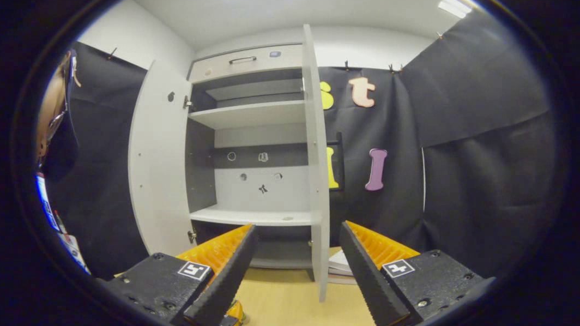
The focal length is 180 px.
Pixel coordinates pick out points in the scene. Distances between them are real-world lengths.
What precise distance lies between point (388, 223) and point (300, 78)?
3.666 ft

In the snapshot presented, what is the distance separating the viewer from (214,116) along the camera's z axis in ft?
2.110

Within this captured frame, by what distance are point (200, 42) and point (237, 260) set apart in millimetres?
2570

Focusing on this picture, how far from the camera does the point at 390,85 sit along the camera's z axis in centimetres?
100.6

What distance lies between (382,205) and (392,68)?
46.55 inches

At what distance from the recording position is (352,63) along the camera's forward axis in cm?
111.0

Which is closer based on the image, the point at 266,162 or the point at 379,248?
the point at 379,248

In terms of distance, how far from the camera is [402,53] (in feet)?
3.445

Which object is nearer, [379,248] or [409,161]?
[379,248]

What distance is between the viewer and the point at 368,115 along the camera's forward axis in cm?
101.7

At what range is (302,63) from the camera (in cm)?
55.1

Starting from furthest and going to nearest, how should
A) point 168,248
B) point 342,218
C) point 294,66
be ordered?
point 342,218, point 294,66, point 168,248

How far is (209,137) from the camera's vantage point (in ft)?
2.643

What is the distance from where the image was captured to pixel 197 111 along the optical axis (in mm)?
665

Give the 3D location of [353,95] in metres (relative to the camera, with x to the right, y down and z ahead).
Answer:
(0.428, -0.513, 1.040)

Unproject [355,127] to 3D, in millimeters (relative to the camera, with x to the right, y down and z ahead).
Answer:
(408, -248, 1017)

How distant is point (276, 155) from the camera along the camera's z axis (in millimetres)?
849

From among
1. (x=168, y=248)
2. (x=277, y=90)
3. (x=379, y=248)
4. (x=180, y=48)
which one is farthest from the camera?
(x=180, y=48)

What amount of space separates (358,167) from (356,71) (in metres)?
0.819

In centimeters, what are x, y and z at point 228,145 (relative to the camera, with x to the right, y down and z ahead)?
(-32.3, -10.4, 87.3)

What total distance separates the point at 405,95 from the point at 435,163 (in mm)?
586

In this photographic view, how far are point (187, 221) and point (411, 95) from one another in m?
1.539
